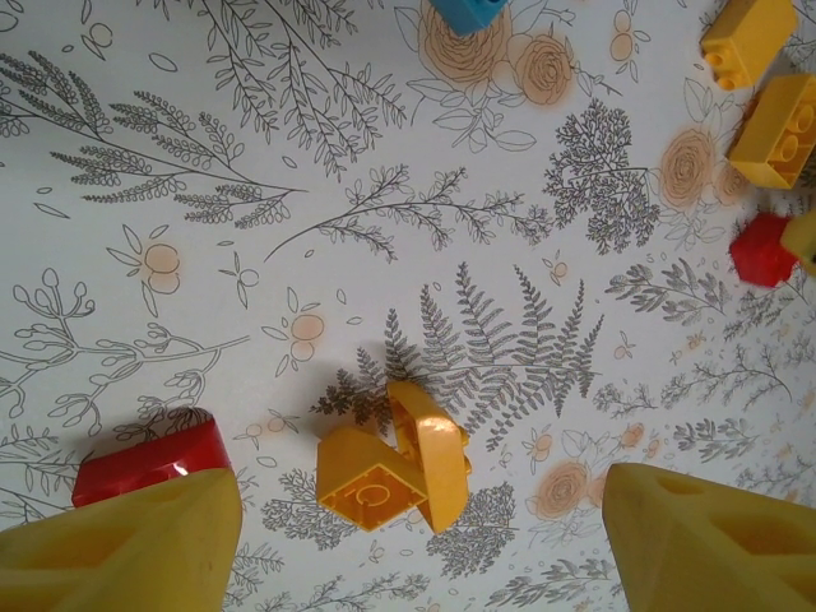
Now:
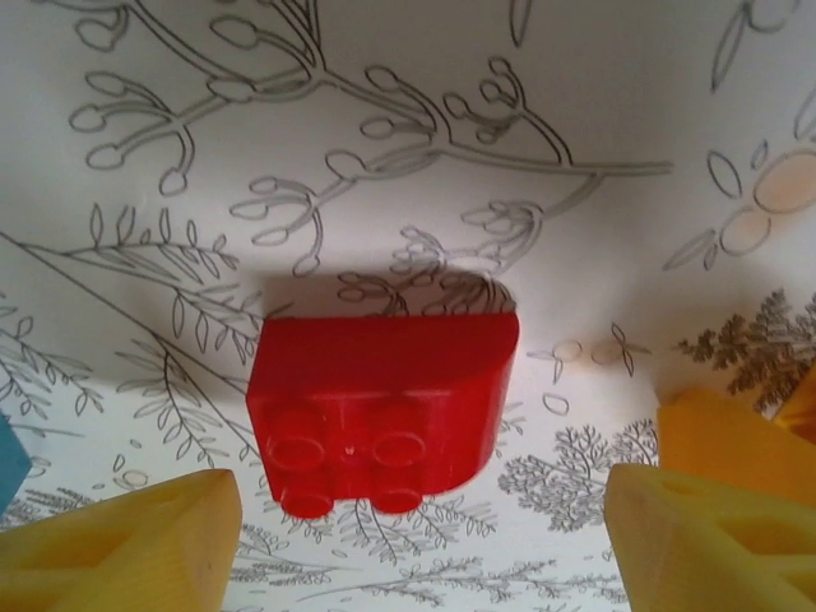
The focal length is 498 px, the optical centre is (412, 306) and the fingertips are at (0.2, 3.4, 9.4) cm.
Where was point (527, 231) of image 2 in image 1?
[199, 381]
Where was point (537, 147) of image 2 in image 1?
[184, 348]
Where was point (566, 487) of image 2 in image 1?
[309, 513]
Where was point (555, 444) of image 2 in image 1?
[282, 486]
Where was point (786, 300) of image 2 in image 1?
[347, 372]
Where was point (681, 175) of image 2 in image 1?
[255, 338]
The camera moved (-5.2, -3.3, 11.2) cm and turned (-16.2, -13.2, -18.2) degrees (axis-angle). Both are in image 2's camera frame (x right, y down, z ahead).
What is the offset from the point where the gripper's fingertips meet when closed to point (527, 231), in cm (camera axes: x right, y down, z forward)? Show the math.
Same point in image 1: (199, 381)
Lens distortion: small
Corrected for the turn = (199, 381) rotated by (16.2, 13.2, 18.2) degrees = (331, 192)
Parallax in x = 331 - 527 = -196 px
Pixels from centre = 331 - 412 = -81 px
Depth = (focal length · move right - pixels from centre · move ahead) / parallax = (498 · (-5.2) - (-81) · 11.2) / (-196) = (-2589.6 - (-907.2)) / (-196) = -1682.4 / (-196) = 8.6 cm
Right of the camera = (x - centre x) · depth / focal length = (527 - 412) · 8.6 / 498 = 2.0 cm
Down from the camera = (y - centre y) · depth / focal length = (231 - 306) · 8.6 / 498 = -1.3 cm
From the fingertips = (right, down, depth) - fingertips = (2.0, -1.3, 8.6) - (0.2, 3.4, 9.4) = (1.8, -4.7, -0.8) cm
Between the fingers? no
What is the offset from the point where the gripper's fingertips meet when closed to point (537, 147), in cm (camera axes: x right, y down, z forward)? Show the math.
Same point in image 1: (184, 348)
Lens distortion: small
Corrected for the turn = (184, 348) rotated by (16.2, 13.2, 18.2) degrees = (326, 156)
Parallax in x = 326 - 537 = -211 px
Pixels from centre = 326 - 412 = -86 px
Depth = (focal length · move right - pixels from centre · move ahead) / parallax = (498 · (-5.2) - (-86) · 11.2) / (-211) = (-2589.6 - (-963.2)) / (-211) = -1626.4 / (-211) = 7.7 cm
Right of the camera = (x - centre x) · depth / focal length = (537 - 412) · 7.7 / 498 = 1.9 cm
Down from the camera = (y - centre y) · depth / focal length = (147 - 306) · 7.7 / 498 = -2.5 cm
From the fingertips = (right, down, depth) - fingertips = (1.9, -2.5, 7.7) - (0.2, 3.4, 9.4) = (1.7, -5.9, -1.7) cm
Between the fingers? no
